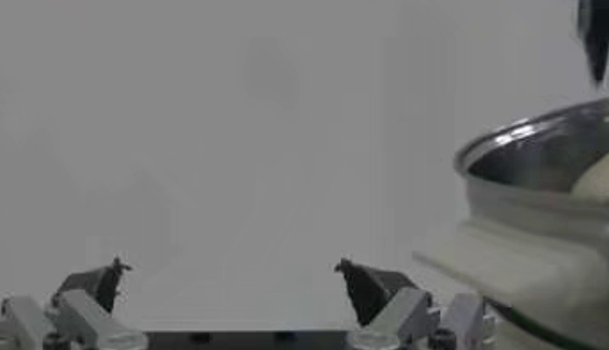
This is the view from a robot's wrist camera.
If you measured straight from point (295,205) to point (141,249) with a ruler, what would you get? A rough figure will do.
7 in

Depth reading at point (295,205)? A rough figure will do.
26 in

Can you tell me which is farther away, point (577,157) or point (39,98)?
point (39,98)

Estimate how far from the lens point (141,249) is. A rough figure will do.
25 in

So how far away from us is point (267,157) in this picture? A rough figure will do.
25 in

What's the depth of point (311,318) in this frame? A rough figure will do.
27 in

